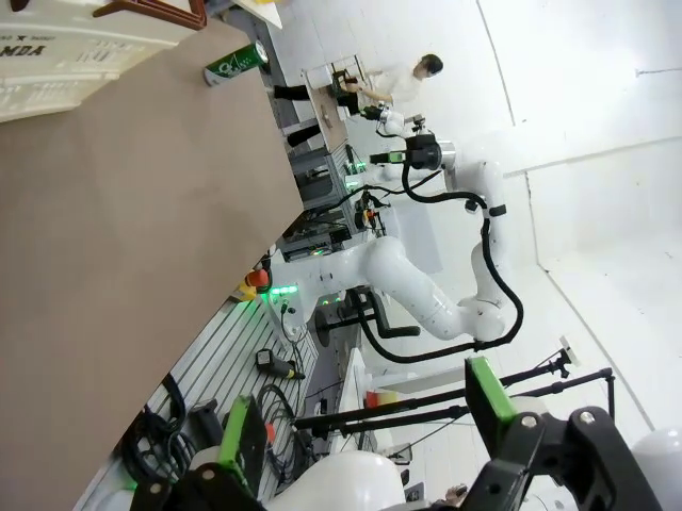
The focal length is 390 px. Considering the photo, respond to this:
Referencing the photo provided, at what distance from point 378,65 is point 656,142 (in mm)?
3442

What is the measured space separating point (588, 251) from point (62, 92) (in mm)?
5055

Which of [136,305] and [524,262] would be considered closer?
[136,305]

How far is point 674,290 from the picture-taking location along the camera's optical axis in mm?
2847

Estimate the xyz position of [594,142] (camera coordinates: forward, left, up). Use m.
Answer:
(3.580, -2.873, 1.362)

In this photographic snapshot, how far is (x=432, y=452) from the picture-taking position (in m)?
2.514

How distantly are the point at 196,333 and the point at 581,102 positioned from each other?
4.480 meters

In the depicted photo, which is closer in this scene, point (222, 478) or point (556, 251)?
point (222, 478)

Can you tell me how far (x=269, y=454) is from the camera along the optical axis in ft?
2.725

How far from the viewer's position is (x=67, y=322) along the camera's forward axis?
0.316 metres

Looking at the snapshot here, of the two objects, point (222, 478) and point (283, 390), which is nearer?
point (222, 478)

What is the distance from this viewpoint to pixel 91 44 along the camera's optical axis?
0.229m

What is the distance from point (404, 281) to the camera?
100.5 centimetres

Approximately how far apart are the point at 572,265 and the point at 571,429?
4.742 m

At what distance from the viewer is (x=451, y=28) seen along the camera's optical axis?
11.375ft

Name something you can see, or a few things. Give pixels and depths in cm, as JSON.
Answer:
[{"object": "basket", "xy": [53, 80], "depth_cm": 25.4}, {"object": "green can", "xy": [237, 64], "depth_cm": 69.9}]

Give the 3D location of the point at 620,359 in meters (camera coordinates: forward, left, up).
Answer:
(2.590, -2.367, -0.825)

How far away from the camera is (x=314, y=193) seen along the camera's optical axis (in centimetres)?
294.7
